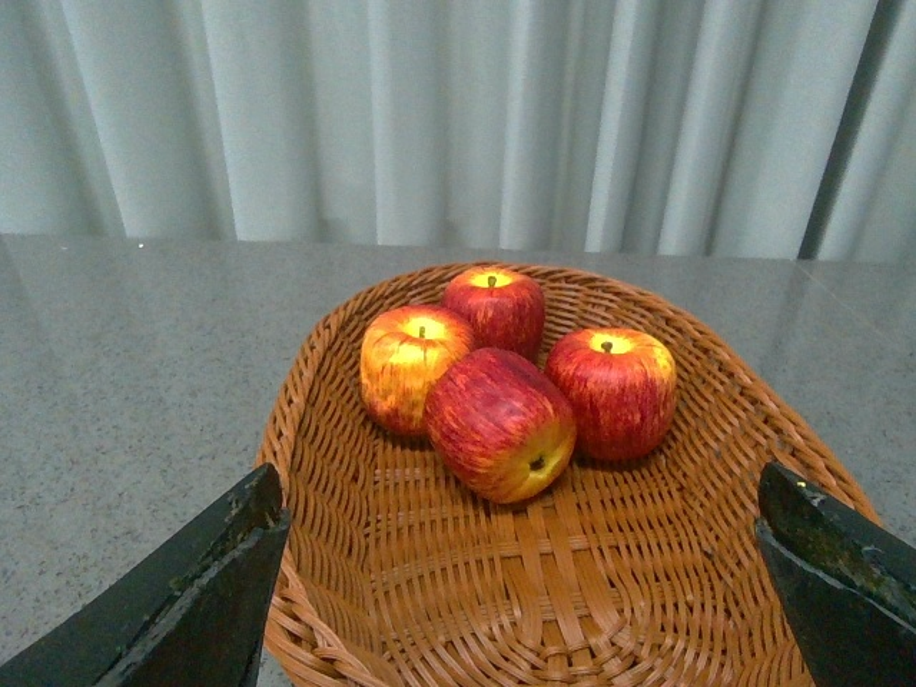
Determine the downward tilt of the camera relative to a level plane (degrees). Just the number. 29
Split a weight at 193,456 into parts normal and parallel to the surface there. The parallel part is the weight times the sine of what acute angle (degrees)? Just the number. 0
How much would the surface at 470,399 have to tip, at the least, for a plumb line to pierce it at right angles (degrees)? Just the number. 38
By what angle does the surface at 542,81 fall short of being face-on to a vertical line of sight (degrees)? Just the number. 90
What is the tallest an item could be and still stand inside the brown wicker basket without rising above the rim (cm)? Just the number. 5.5
